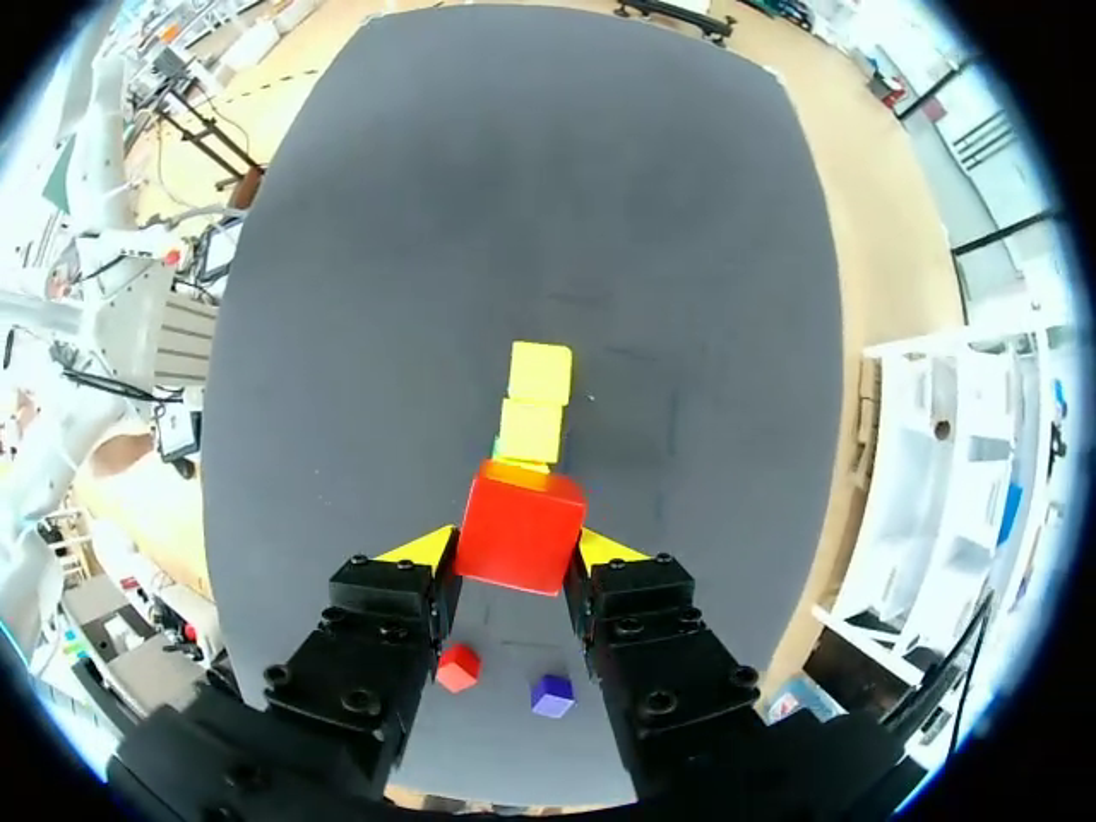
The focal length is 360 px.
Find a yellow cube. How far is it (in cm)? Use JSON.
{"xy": [538, 367], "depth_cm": 18.9}
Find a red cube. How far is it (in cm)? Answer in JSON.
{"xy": [523, 514], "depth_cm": 9.0}
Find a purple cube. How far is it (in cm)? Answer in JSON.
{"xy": [553, 694], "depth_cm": 24.4}
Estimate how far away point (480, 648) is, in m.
0.272
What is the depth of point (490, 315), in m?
0.278
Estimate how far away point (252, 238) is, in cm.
28.0
